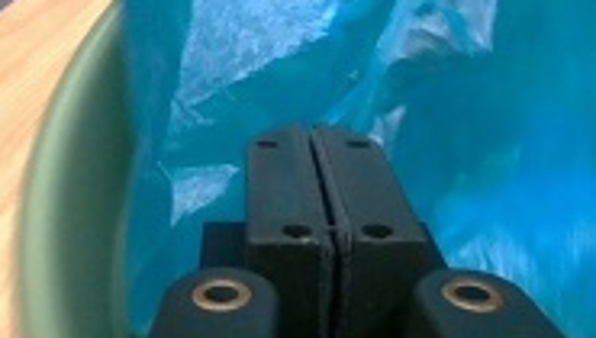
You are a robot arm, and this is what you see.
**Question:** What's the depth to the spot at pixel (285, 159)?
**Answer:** around 10.0 cm

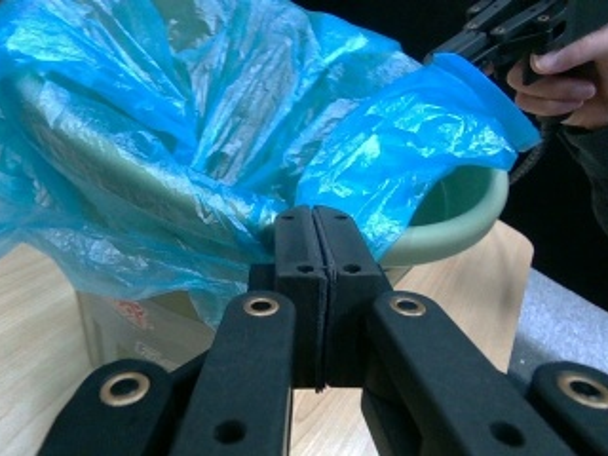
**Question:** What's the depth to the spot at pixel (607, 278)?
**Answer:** around 125.3 cm

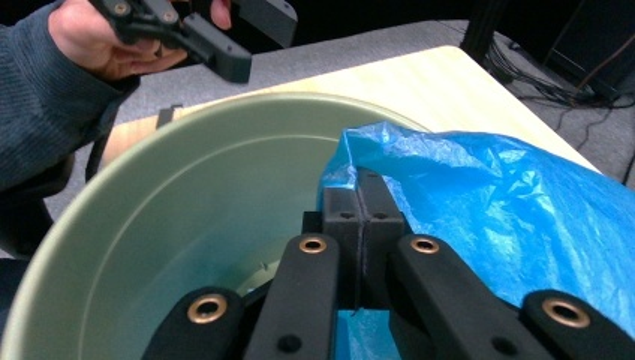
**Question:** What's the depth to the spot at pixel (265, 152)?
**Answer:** around 22.5 cm

